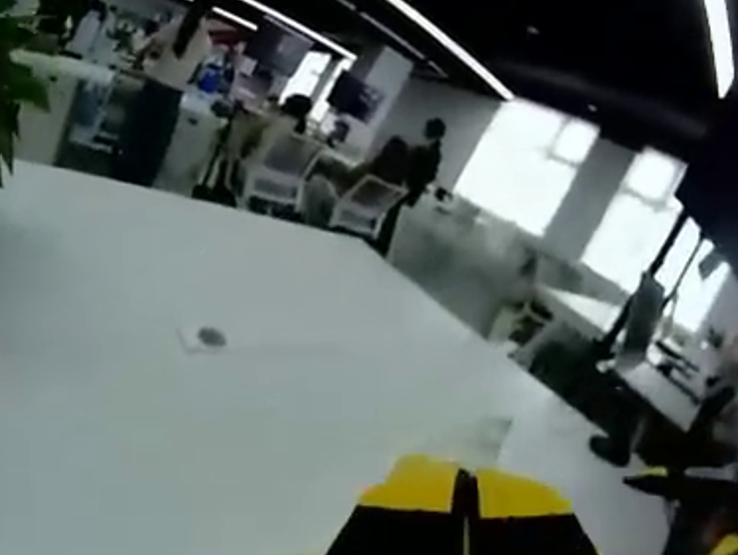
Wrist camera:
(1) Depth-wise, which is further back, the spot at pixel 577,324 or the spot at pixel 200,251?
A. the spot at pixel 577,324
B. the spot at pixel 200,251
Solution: A
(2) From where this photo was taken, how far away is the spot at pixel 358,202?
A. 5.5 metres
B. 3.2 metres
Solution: B
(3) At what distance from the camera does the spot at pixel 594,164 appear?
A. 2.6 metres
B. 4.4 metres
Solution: B
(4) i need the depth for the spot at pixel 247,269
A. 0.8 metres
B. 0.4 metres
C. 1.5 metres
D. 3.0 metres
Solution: A
